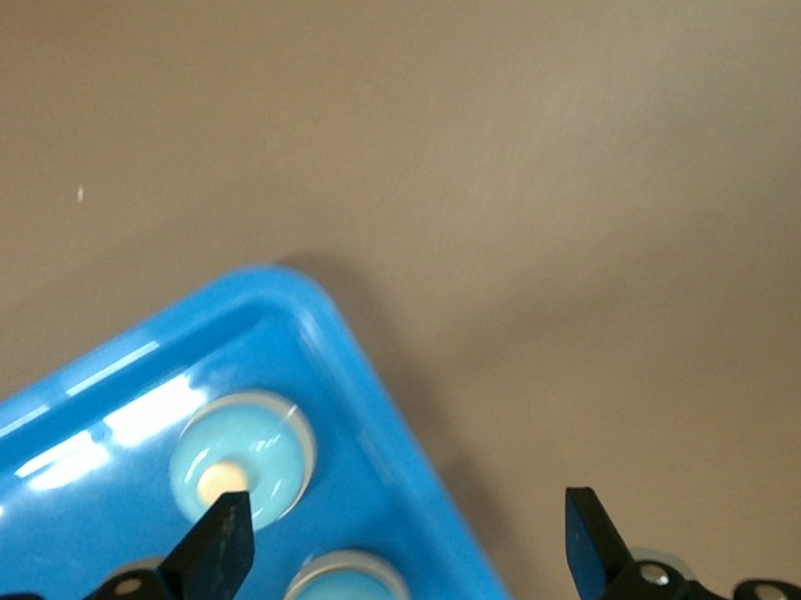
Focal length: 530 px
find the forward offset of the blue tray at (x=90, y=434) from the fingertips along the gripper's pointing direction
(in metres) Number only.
0.093
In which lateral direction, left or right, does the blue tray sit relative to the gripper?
left
